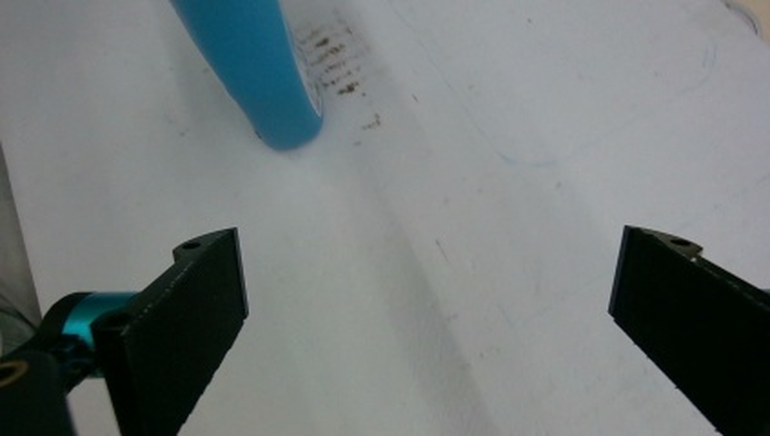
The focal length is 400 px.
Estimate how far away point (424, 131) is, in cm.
26.4
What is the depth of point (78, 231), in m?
0.259
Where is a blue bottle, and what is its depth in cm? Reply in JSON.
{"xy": [238, 31], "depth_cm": 16.9}
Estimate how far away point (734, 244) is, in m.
0.231
